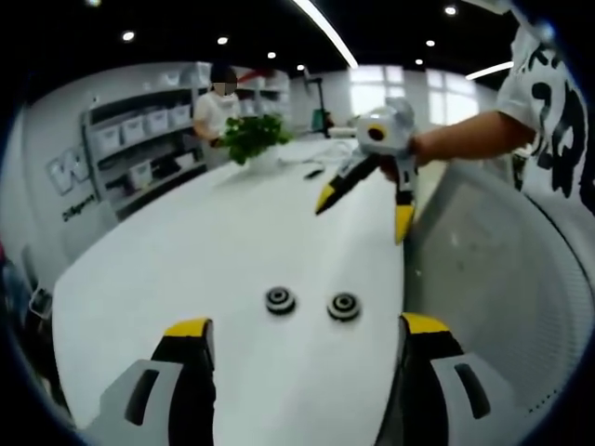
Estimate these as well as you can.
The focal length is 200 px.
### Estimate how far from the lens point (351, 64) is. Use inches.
Somewhere near 139.8 inches.

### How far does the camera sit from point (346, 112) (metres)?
It's roughly 4.265 metres from the lens.

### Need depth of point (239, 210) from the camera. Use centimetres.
I'd say 57.9 centimetres.

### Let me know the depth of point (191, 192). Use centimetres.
Around 86.8 centimetres.

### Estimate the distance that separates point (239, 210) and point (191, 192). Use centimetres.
I'd say 48.2 centimetres.

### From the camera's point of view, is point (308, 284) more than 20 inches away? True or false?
False

